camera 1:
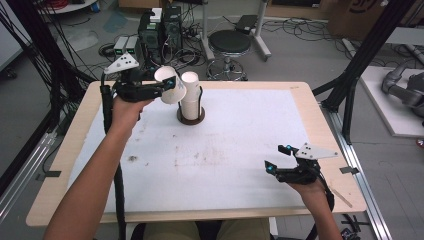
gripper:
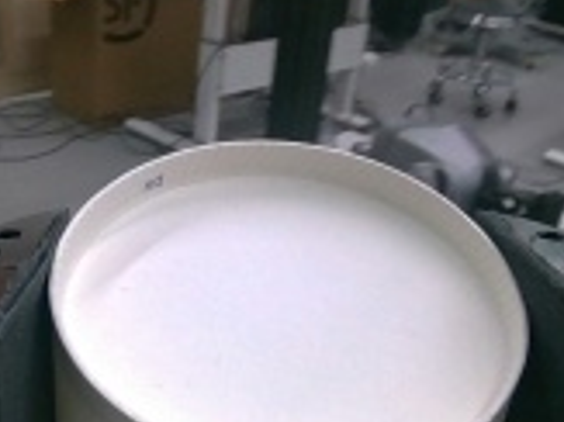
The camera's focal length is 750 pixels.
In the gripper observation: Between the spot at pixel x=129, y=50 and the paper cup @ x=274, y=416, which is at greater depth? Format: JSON {"answer": "spot at pixel x=129, y=50"}
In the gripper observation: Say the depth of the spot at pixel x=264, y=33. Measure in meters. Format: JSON {"answer_m": 2.43}
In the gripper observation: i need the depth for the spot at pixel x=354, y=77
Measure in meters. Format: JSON {"answer_m": 2.95}
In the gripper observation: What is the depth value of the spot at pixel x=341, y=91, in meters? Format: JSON {"answer_m": 2.93}
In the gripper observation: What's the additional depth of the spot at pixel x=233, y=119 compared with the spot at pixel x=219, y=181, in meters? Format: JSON {"answer_m": 2.69}
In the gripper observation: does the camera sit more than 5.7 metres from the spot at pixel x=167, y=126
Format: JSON {"answer": false}
